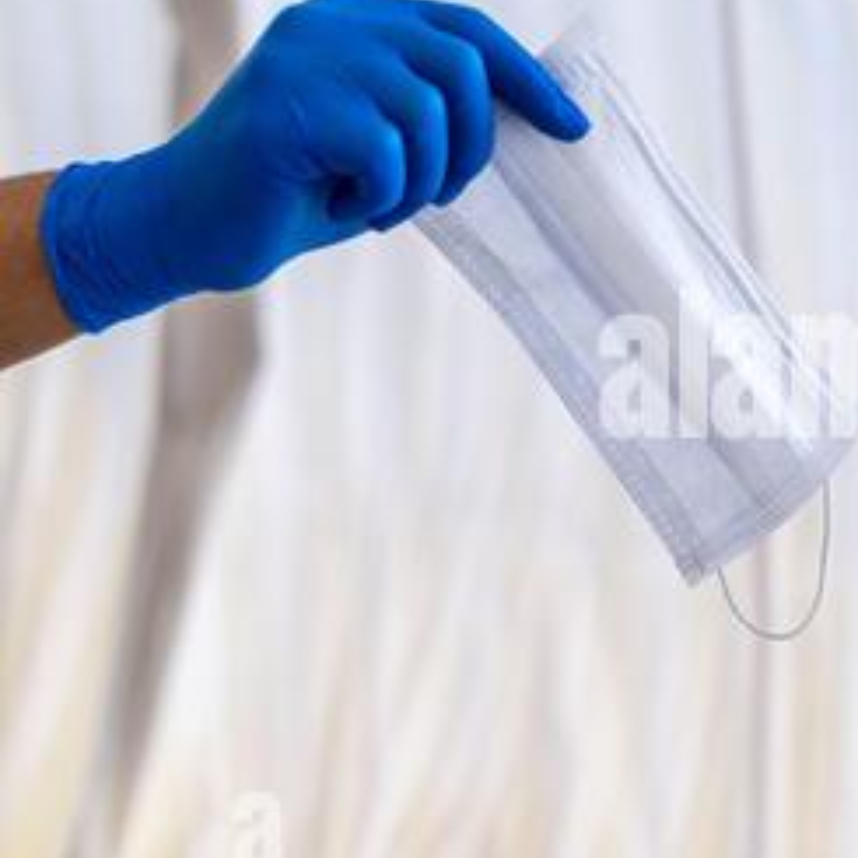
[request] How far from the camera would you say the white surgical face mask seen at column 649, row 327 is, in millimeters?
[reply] 792 mm
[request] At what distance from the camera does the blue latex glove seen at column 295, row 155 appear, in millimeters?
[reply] 744 mm
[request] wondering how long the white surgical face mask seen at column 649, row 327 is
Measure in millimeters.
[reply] 168 mm
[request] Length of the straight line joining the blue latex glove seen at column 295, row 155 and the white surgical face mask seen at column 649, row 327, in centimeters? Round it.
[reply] 11 cm
